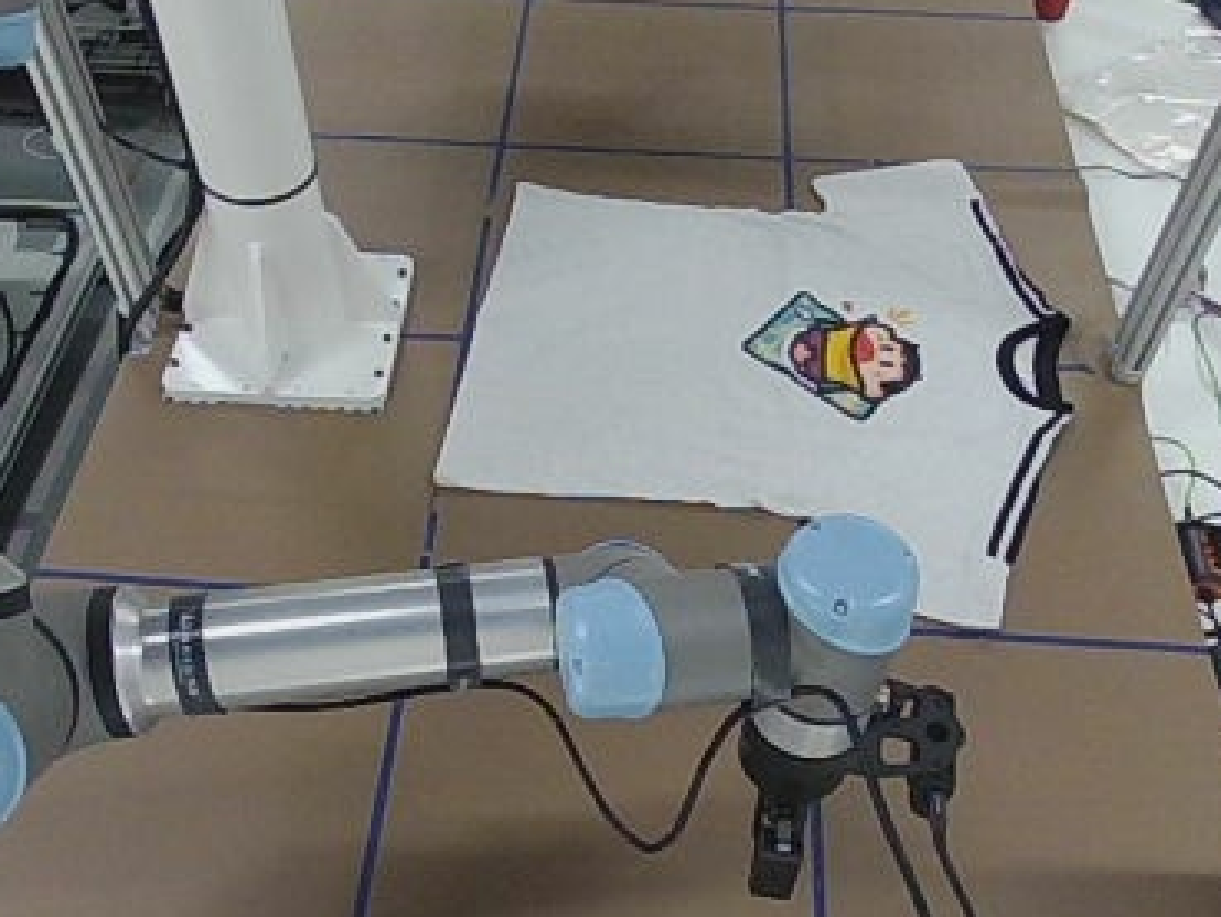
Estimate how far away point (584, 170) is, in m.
1.678
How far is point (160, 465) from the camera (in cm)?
136.2
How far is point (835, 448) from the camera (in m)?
1.373
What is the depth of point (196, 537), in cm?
130.4
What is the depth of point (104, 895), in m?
1.067
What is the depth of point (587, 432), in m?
1.372
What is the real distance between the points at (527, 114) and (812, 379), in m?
0.648
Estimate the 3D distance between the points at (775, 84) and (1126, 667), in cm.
106.7
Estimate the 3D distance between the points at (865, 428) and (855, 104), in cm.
66.8
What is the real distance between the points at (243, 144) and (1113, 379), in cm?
100.0
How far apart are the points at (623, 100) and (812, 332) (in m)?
0.550
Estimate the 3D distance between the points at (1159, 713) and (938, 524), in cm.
29.2
